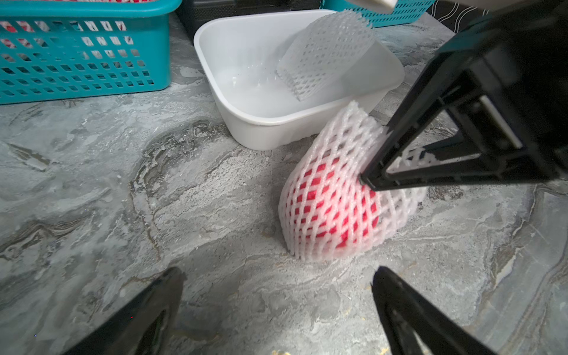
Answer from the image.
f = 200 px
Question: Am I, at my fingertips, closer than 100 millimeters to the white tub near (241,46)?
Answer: no

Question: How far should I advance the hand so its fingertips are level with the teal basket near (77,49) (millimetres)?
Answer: 147

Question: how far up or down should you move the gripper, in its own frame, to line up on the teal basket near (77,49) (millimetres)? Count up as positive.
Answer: 97

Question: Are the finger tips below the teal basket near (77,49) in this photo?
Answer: yes

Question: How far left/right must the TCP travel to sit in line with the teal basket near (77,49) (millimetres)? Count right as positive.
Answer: -187

